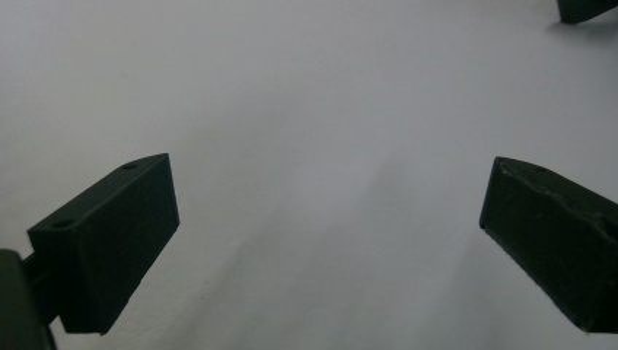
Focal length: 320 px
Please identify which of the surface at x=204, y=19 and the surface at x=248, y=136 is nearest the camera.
the surface at x=248, y=136
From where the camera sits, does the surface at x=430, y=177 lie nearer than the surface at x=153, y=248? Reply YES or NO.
NO
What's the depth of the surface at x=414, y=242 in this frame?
13.6 centimeters
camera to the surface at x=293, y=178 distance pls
15.1 centimeters
